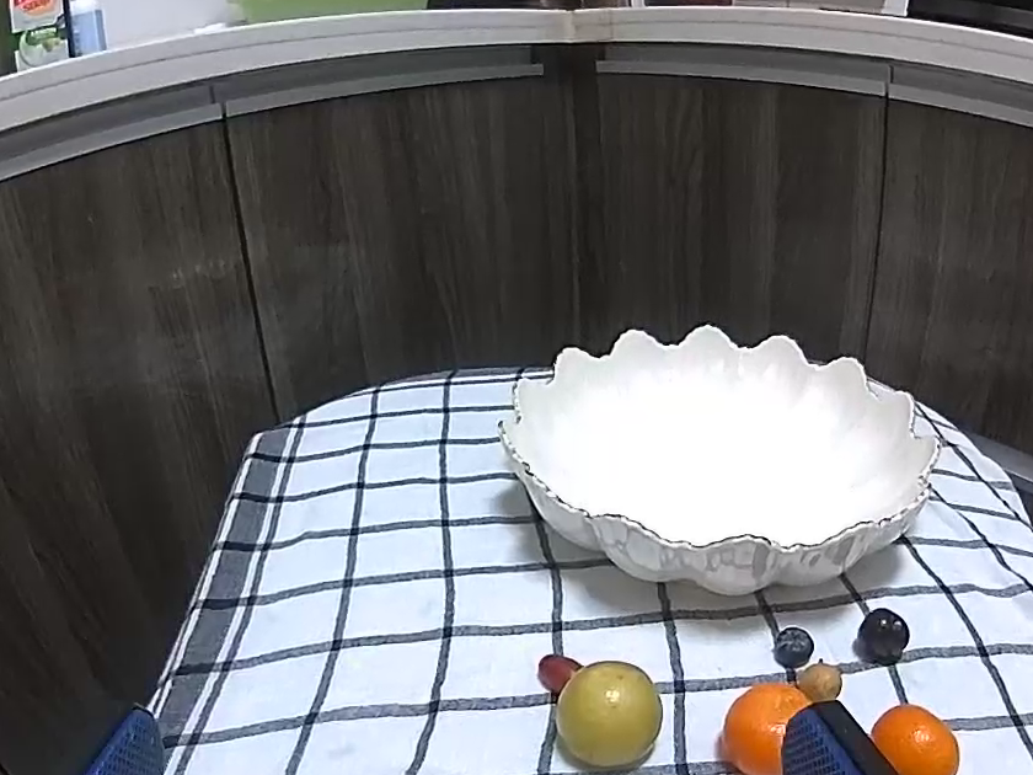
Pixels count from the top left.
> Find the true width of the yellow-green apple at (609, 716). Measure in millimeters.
It's about 47 millimeters across.
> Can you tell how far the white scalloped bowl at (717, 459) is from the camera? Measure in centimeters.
It's roughly 53 centimeters from the lens.
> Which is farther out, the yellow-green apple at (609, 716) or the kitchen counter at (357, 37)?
I think the kitchen counter.
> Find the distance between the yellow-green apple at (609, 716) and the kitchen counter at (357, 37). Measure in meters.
That's roughly 0.59 meters.
